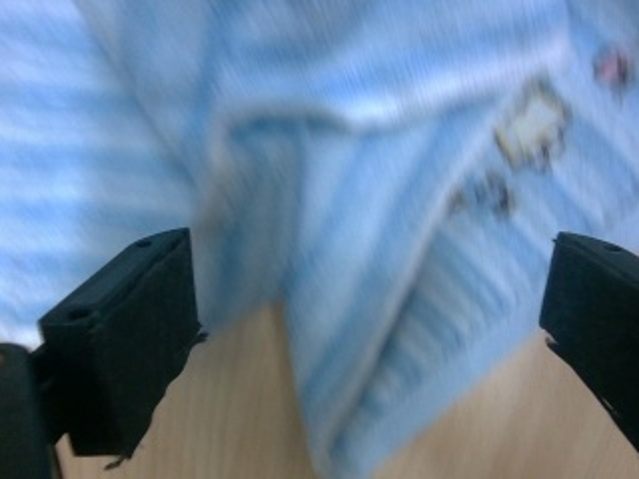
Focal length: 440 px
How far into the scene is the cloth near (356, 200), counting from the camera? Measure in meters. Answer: I'd estimate 0.147 m.
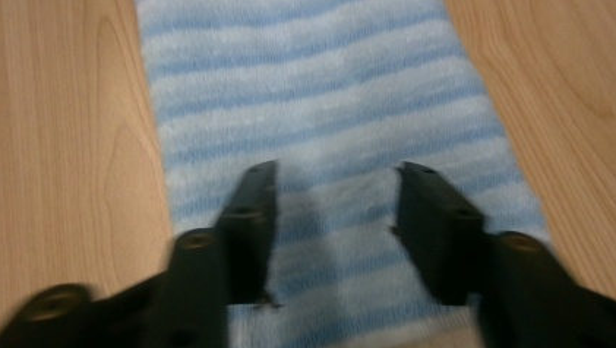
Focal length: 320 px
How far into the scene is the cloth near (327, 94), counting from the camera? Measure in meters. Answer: I'd estimate 0.155 m.
